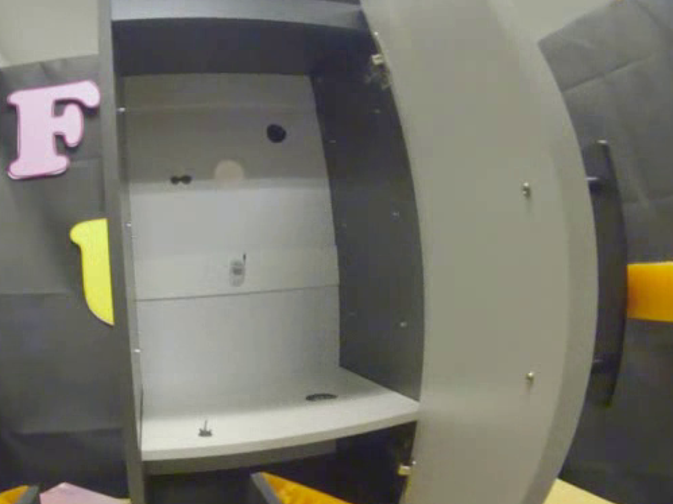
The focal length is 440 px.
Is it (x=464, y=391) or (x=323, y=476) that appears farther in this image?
(x=323, y=476)

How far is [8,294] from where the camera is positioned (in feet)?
2.715

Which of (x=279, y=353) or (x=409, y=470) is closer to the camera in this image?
(x=409, y=470)

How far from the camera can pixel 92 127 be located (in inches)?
40.08

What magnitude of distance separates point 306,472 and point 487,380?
42.9 centimetres

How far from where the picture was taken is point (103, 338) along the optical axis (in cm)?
93.2

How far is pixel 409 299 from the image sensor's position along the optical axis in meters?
0.605

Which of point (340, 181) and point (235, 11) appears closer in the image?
point (235, 11)

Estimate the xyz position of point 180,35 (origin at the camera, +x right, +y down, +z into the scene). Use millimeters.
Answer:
(-200, -379, 556)

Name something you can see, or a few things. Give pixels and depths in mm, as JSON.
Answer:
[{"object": "swung-out door", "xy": [482, 282], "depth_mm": 466}, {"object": "open cabinet", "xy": [258, 309], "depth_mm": 752}]

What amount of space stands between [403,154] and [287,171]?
28.2cm

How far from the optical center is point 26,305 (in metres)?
0.846

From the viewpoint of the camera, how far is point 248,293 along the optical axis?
74.6cm

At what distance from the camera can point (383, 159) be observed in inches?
25.35

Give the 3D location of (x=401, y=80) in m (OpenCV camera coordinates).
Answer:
(0.113, -0.259, 0.562)

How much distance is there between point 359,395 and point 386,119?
452 millimetres

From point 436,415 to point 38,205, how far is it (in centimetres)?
105.0

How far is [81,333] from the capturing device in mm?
907
